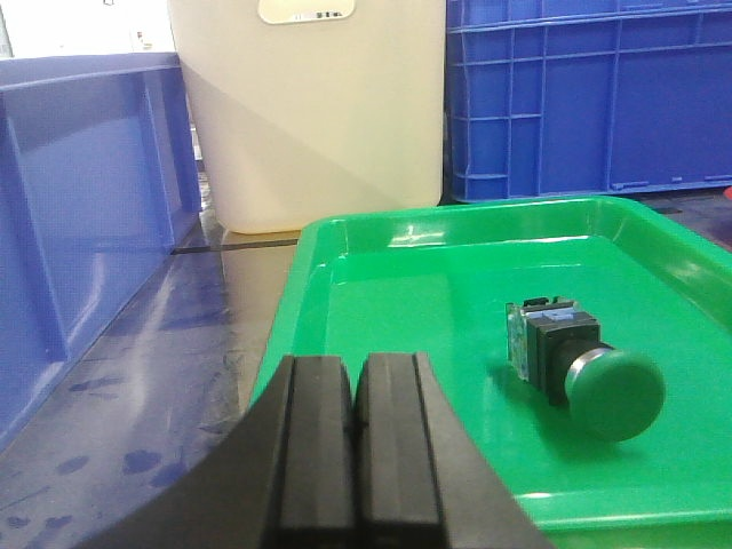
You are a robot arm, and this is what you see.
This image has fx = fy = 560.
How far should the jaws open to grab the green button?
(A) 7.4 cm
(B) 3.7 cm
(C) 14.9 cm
B
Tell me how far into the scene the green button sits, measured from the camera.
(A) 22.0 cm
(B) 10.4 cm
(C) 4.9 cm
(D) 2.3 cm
A
